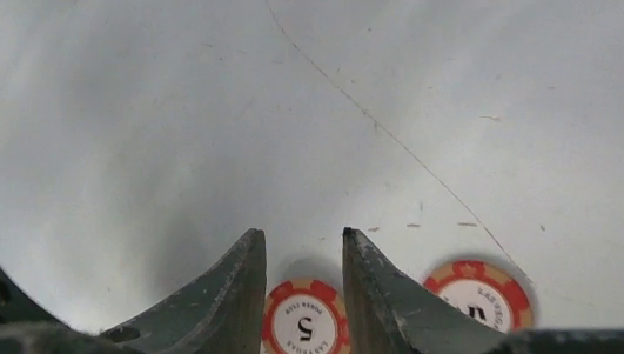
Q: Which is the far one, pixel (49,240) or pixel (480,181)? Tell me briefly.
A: Pixel (49,240) is further away.
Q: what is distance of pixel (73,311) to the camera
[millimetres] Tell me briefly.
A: Looks like 269 mm.
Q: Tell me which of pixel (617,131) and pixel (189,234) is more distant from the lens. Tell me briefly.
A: It would be pixel (189,234).
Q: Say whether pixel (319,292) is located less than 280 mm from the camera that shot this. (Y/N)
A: Y
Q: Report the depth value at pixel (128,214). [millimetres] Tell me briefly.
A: Roughly 243 mm.
